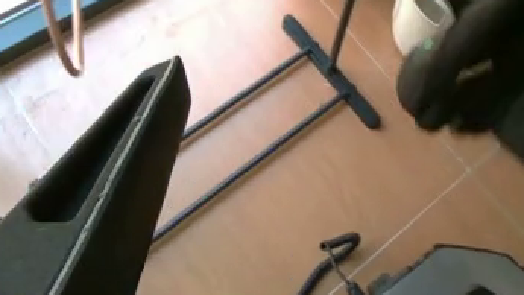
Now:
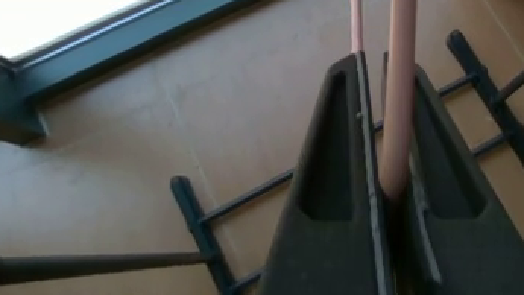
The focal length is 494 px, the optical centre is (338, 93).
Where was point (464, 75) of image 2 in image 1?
[298, 50]
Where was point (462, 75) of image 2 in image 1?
[297, 51]
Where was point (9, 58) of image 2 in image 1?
out of view
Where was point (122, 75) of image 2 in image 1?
out of view
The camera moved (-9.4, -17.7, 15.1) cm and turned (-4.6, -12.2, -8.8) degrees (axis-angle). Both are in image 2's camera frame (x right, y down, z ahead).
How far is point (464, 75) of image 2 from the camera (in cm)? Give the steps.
Match in image 1: (298, 50)
Lens distortion: small
Corrected for the turn = (298, 50) rotated by (4.6, 12.2, 8.8) degrees = (414, 12)
Parallax in y = 12 - 75 = -63 px
Pixels from centre = 12 - 93 = -81 px
Depth = (focal length · move down - pixels from centre · move ahead) / parallax = (494 · (-17.7) - (-81) · 15.1) / (-63) = (-8743.8 - (-1223.1)) / (-63) = -7520.7 / (-63) = 119.4 cm
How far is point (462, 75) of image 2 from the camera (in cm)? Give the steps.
Match in image 1: (297, 51)
Lens distortion: small
Corrected for the turn = (297, 51) rotated by (4.6, 12.2, 8.8) degrees = (413, 13)
Parallax in y = 13 - 75 = -62 px
Pixels from centre = 13 - 93 = -80 px
Depth = (focal length · move down - pixels from centre · move ahead) / parallax = (494 · (-17.7) - (-80) · 15.1) / (-62) = (-8743.8 - (-1208)) / (-62) = -7535.8 / (-62) = 121.5 cm
